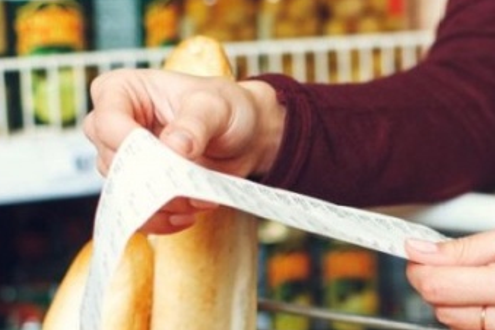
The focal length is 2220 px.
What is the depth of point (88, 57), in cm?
176.7
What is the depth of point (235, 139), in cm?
131.9
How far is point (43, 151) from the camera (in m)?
1.707
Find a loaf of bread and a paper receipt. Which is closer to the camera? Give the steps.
Loaf of bread: at (165, 320), depth ≈ 138.1 cm
Paper receipt: at (161, 186), depth ≈ 114.0 cm
Depths: 114.0 < 138.1
Closer: paper receipt
